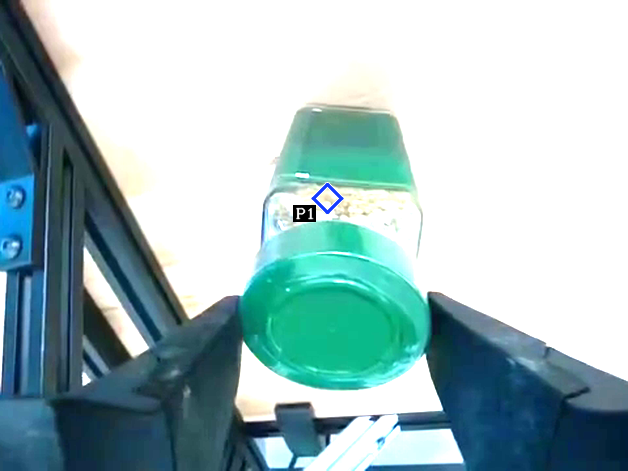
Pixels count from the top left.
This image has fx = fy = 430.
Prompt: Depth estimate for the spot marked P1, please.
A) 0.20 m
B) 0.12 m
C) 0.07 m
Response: B)

